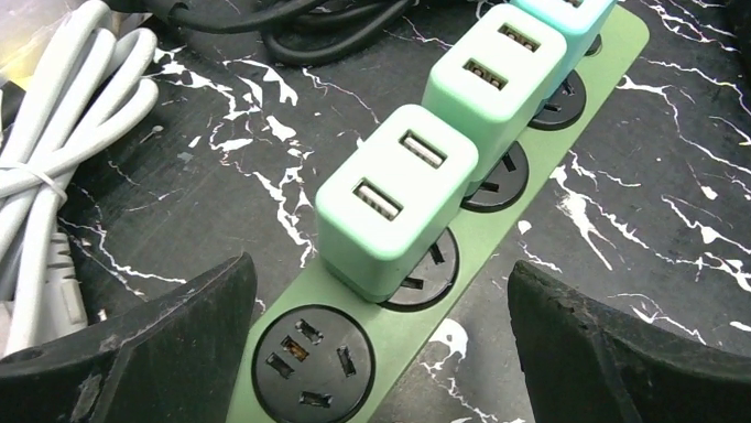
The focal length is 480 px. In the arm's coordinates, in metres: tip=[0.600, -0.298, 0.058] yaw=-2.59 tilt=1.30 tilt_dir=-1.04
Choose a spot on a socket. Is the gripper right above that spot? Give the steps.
Socket: pixel (314, 353)
Spot straight below the gripper: (378, 270)
Offset right in the image ≈ -0.019 m
Offset up in the image ≈ -0.025 m
Image right, in the arm's axes = (cos(yaw), sin(yaw)) = (cos(-2.59), sin(-2.59)) = (-0.852, -0.524)
Image up, in the arm's axes = (-sin(yaw), cos(yaw)) = (0.524, -0.852)
Move = offset right × image right + offset up × image up = -0.019 × (-0.852, -0.524) + (-0.025) × (0.524, -0.852) = (0.003, 0.031) m
New position = tip + move = (0.600, -0.298) + (0.003, 0.031) = (0.603, -0.267) m
Length of the move = √(0.003² + 0.031²) = 0.031 m
Lined up (within 0.02 m)? 0.031 ≥ 0.02, so no
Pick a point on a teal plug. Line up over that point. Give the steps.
Teal plug: pixel (389, 197)
Spot straight below the gripper: (378, 270)
Offset right in the image ≈ -0.001 m
Offset up in the image ≈ 0.004 m
Image right, in the arm's axes = (cos(yaw), sin(yaw)) = (cos(-2.59), sin(-2.59)) = (-0.852, -0.524)
Image up, in the arm's axes = (-sin(yaw), cos(yaw)) = (0.524, -0.852)
Move = offset right × image right + offset up × image up = -0.001 × (-0.852, -0.524) + 0.004 × (0.524, -0.852) = (0.003, -0.003) m
New position = tip + move = (0.600, -0.298) + (0.003, -0.003) = (0.603, -0.301) m
Length of the move = √(0.003² + (-0.003)²) = 0.004 m
Lined up before the move (within 0.02 m)? 0.004 < 0.02, so yes
